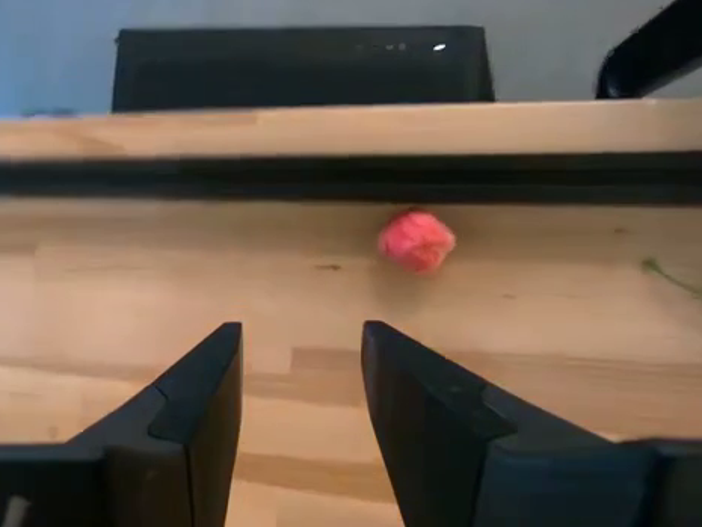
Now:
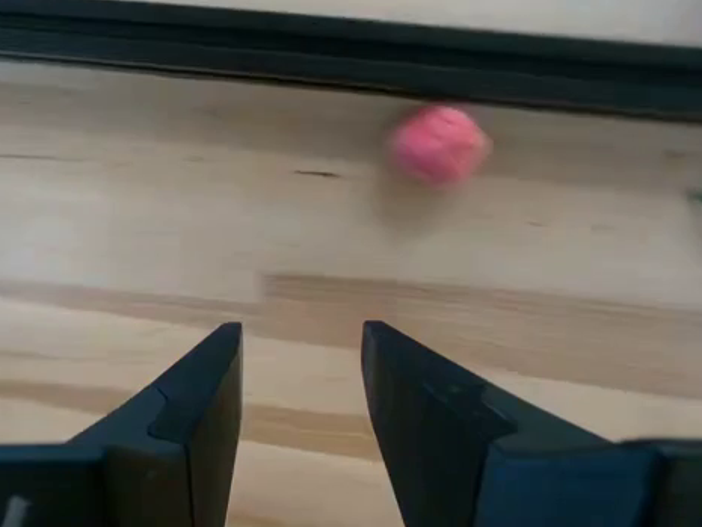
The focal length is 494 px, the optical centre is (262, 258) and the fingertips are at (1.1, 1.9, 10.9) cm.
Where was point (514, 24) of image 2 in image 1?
[460, 149]
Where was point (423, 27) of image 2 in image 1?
[391, 155]
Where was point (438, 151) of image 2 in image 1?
[412, 248]
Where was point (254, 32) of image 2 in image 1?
[265, 170]
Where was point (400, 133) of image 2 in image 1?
[384, 233]
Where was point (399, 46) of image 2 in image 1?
[374, 170]
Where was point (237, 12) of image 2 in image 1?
[252, 157]
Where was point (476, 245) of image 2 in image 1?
[460, 316]
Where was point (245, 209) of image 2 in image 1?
[271, 298]
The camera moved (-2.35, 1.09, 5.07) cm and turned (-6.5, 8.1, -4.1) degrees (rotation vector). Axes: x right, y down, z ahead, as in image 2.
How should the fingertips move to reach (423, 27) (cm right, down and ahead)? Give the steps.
Match in image 1: (391, 155)
Lens distortion: small
Without the rotation = (391, 155) rotated by (6.5, -8.1, 4.1) degrees = (330, 106)
Disparity in x = 330 − 423 = -93 px
Pixels from centre = 330 − 262 = 68 px
Depth = (focal length × move right − pixels from centre × move ahead) / disparity = (494 × (-2.35) − 68 × 5.07) / (-93) = (-1160.9 − 344.76) / (-93) = -1505.66 / (-93) = 16.2 cm
Right of the camera = (x − centre x) × depth / focal length = (423 − 262) × 16.2 / 494 = 5.3 cm
Down from the camera = (y − centre y) × depth / focal length = (27 − 258) × 16.2 / 494 = -7.6 cm
Offset = (right, down, depth) − fingertips = (5.3, -7.6, 16.2) − (1.1, 1.9, 10.9) = (4.2, -9.5, 5.3) cm
Between the fingers? no
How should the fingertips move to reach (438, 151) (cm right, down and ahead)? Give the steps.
Match in image 1: (412, 248)
Lens distortion: small
Without the rotation = (412, 248) rotated by (6.5, -8.1, 4.1) degrees = (342, 201)
Disparity in x = 342 − 438 = -96 px
Pixels from centre = 342 − 262 = 80 px
Depth = (focal length × move right − pixels from centre × move ahead) / disparity = (494 × (-2.35) − 80 × 5.07) / (-96) = (-1160.9 − 405.6) / (-96) = -1566.5 / (-96) = 16.3 cm
Right of the camera = (x − centre x) × depth / focal length = (438 − 262) × 16.3 / 494 = 5.8 cm
Down from the camera = (y − centre y) × depth / focal length = (151 − 258) × 16.3 / 494 = -3.5 cm
Offset = (right, down, depth) − fingertips = (5.8, -3.5, 16.3) − (1.1, 1.9, 10.9) = (4.7, -5.4, 5.4) cm
Between the fingers? no
